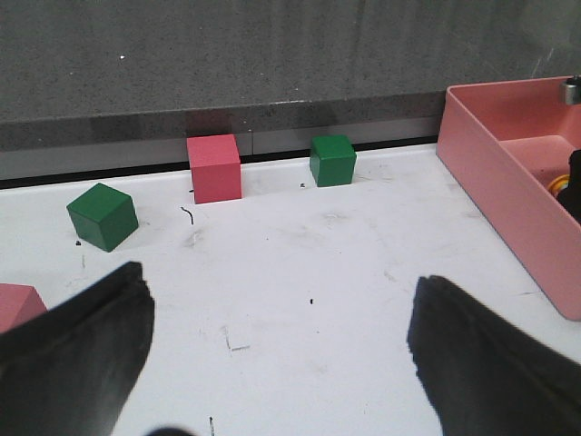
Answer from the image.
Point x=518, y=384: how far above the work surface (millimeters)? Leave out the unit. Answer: 316
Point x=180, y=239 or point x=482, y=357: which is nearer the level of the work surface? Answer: point x=180, y=239
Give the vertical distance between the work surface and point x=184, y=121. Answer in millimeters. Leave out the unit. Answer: 77
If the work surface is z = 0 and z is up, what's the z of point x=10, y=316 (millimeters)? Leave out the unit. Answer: 58
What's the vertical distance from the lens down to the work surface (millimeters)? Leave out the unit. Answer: 386
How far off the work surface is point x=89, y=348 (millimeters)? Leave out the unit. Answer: 309
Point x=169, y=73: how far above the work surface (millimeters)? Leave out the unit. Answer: 97
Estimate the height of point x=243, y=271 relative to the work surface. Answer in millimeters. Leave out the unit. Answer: 0
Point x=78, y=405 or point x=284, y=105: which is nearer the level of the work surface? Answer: point x=284, y=105
